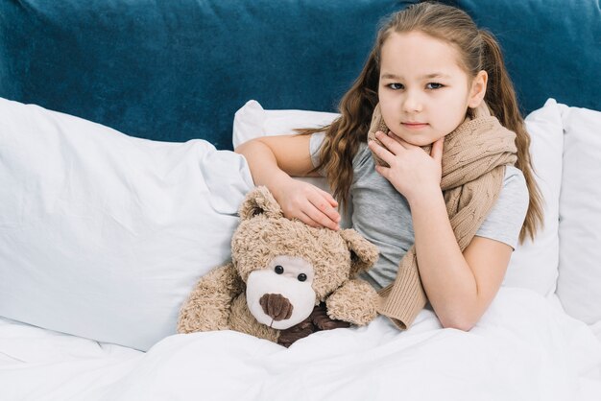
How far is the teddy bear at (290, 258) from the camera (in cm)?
96.2
